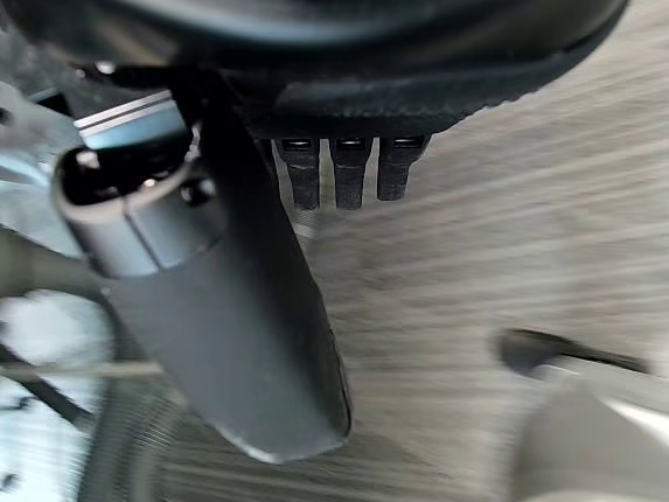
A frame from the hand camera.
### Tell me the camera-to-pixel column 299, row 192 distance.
about 154 mm

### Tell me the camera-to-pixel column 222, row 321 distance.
about 63 mm

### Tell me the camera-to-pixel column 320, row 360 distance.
about 82 mm

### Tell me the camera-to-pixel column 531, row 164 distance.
about 568 mm

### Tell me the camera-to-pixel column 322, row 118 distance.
about 82 mm

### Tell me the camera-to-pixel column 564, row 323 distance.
about 534 mm

